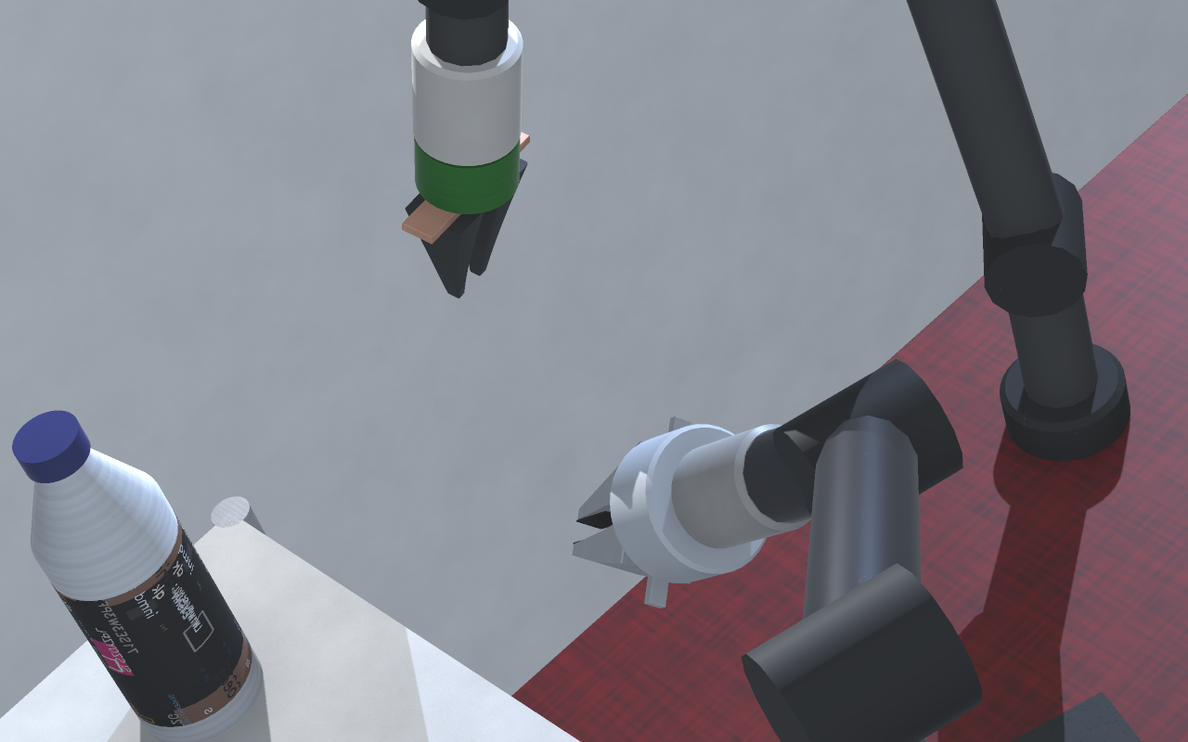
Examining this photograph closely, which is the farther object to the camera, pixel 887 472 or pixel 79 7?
pixel 79 7

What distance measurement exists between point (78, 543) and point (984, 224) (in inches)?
24.87

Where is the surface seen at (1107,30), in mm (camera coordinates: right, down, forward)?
(432, -287, 2148)

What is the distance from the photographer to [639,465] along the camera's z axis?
1.327 m

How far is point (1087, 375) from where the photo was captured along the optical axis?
61.25 inches

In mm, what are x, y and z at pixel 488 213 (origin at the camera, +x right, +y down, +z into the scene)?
(-63, -94, 1522)

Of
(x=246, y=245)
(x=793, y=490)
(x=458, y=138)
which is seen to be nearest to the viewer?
(x=793, y=490)

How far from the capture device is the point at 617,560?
53.40 inches

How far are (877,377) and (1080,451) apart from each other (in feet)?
1.301

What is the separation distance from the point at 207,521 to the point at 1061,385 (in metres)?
0.570

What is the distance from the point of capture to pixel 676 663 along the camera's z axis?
155.2cm

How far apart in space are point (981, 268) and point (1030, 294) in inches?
27.13

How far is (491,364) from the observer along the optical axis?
1.822 meters

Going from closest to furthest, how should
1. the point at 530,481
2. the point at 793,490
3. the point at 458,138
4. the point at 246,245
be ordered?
the point at 793,490 < the point at 458,138 < the point at 246,245 < the point at 530,481

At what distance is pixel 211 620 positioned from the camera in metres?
1.151

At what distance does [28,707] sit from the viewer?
1.227m

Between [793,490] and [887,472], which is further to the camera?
[793,490]

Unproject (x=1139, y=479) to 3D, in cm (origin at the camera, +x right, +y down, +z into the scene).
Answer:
(33.2, 6.6, 155.6)

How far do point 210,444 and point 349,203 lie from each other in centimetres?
18.3

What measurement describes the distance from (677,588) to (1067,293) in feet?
1.007

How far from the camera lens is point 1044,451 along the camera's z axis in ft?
5.169

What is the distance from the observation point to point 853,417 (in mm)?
1195

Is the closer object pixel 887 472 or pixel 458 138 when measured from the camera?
pixel 887 472
